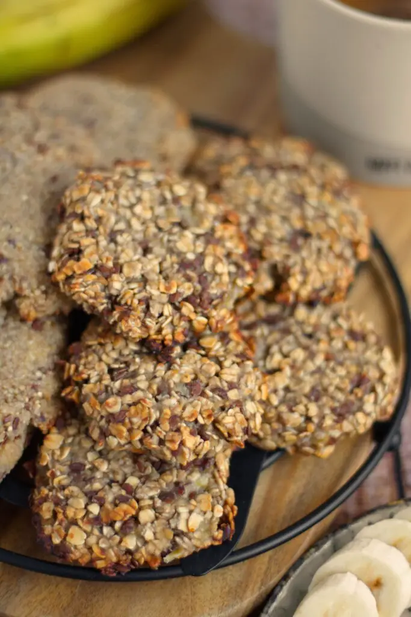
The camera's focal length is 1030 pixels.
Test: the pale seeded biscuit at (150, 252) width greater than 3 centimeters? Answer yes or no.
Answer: Yes.
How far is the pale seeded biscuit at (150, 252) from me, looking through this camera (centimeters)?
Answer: In camera coordinates, the pale seeded biscuit at (150, 252) has a depth of 36.4 centimeters.
